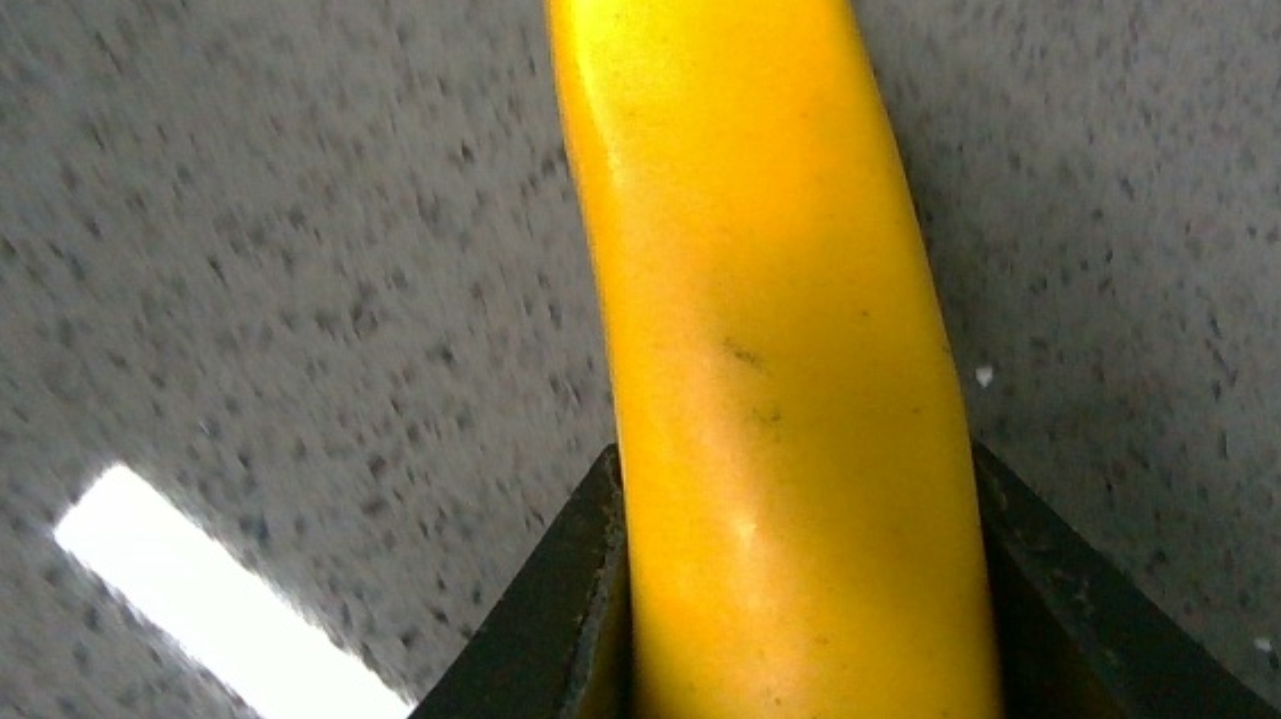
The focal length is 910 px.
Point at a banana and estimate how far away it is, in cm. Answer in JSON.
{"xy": [808, 585], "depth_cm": 6.9}
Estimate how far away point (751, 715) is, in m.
0.068
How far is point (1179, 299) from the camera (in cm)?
13.5
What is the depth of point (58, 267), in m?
0.128
